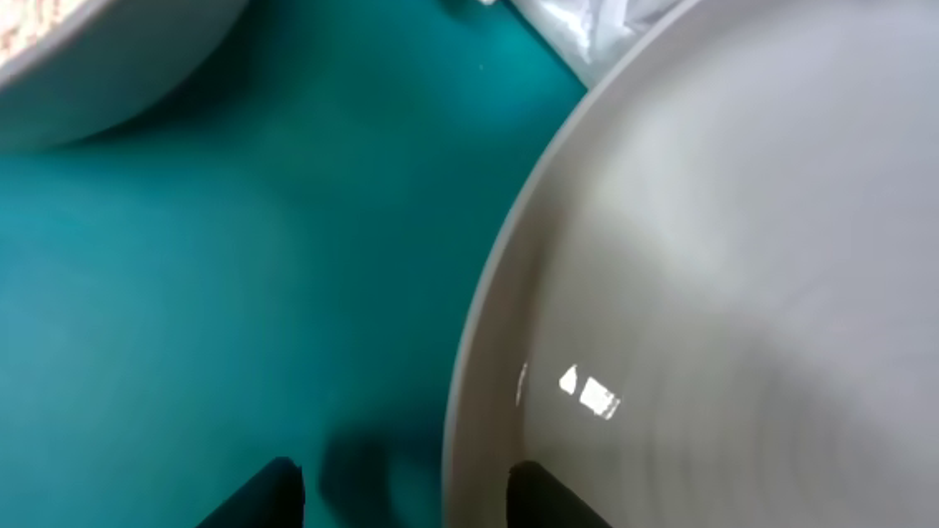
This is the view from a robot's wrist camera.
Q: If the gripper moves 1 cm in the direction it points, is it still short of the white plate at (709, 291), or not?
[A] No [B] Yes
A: B
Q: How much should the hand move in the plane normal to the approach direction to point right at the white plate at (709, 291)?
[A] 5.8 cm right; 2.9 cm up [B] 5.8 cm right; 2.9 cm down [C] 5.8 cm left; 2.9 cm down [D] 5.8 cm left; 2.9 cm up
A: A
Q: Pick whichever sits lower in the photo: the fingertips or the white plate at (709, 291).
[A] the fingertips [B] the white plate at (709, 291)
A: A
